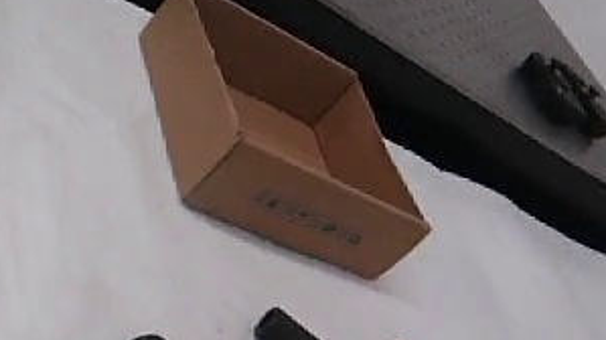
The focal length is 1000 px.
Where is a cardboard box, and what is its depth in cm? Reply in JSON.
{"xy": [282, 108], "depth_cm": 65.0}
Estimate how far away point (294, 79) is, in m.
0.638
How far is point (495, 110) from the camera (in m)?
0.810
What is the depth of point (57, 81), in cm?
50.2
